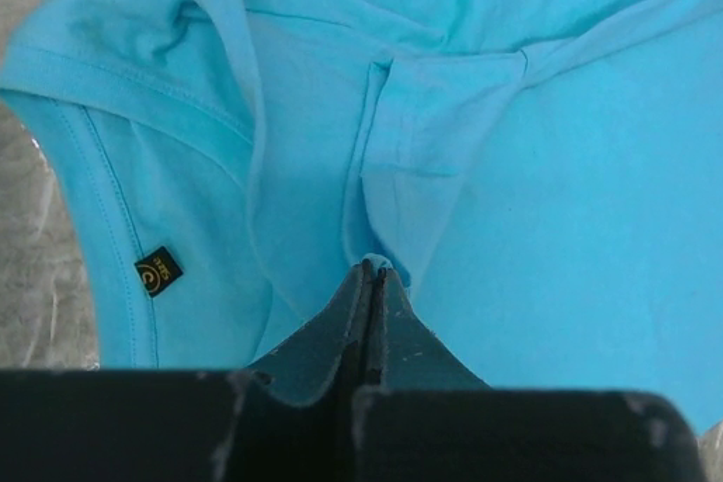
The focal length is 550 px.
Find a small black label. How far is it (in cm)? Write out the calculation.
Pixel: (156, 267)
Opposite edges: (142, 282), (173, 260)
Size in the image = sqrt((173 - 142)^2 + (282 - 260)^2) = 38 px
Real size: about 1.5 cm
Distance = focal length * real size / size in the image = 550 * 1.5 / 38 = 21.7 cm
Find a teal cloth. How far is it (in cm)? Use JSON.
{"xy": [584, 127], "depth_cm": 31.8}
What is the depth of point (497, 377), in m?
0.304
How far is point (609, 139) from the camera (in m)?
0.325
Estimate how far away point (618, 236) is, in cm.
33.1
